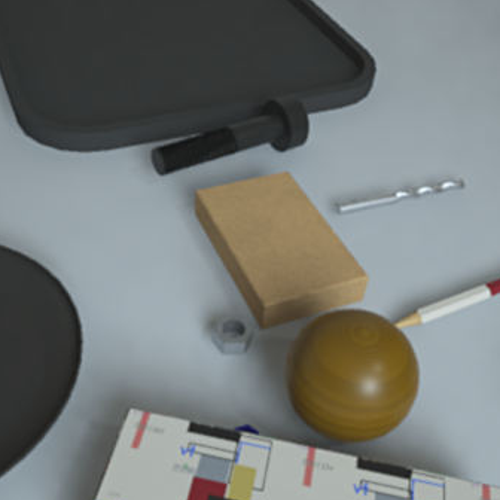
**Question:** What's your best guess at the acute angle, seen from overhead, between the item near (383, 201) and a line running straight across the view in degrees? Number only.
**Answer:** 22

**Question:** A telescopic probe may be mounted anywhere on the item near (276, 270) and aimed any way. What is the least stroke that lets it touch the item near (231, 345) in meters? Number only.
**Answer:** 0.006

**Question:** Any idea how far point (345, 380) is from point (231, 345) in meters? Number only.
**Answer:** 0.068

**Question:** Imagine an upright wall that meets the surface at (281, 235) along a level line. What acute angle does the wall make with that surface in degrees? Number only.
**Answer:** 90

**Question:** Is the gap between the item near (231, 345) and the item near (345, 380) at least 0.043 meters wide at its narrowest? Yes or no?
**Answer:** No

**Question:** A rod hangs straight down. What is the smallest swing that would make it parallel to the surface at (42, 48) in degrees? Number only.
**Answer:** 90

